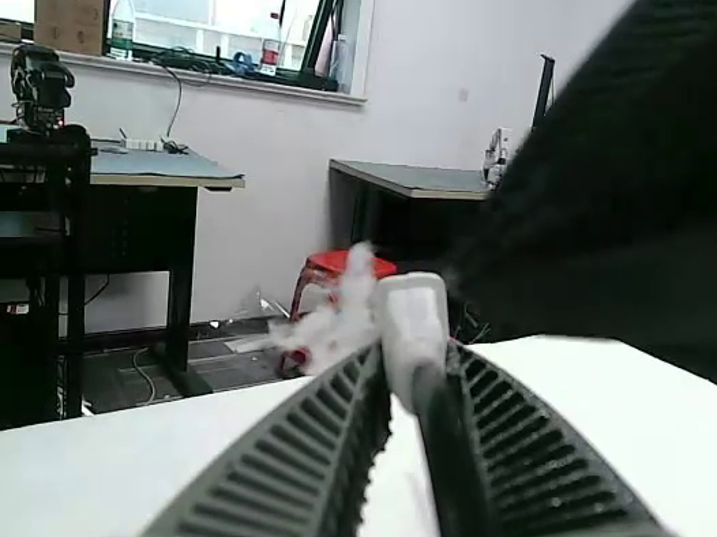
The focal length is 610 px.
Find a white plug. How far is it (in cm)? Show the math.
Position in the image: (410, 303)
Opposite edges: (382, 347), (447, 338)
Size in pixels = sqrt((447 - 382)^2 + (347 - 338)^2) = 66 px
Real size: about 1.3 cm
Distance from the camera = focal length * real size / size in pixels = 610 * 1.3 / 66 = 12.0 cm
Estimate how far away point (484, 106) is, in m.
2.866
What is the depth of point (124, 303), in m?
2.121
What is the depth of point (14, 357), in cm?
140.2
